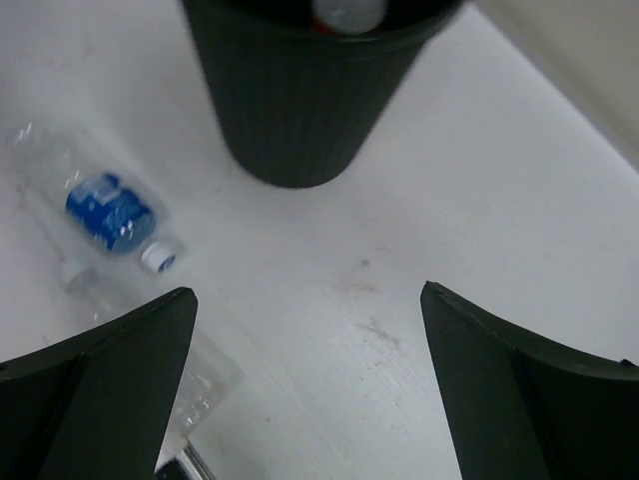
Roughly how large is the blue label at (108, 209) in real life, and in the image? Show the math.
Physical size ≈ 8.2 cm
Opposite edges: (81, 182), (140, 242)
Size in the image = sqrt((140 - 81)^2 + (242 - 182)^2) = 84 px
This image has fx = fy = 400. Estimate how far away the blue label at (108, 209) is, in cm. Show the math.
Depth = focal length * physical size / size in the image = 400 * 8.2 / 84 = 39.0 cm
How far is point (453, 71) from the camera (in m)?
0.586
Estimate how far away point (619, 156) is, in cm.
58.8
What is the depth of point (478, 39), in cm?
61.2
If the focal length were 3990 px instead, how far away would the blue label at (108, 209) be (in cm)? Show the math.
Depth = focal length * physical size / size in the image = 3990 * 8.2 / 84 = 389.5 cm
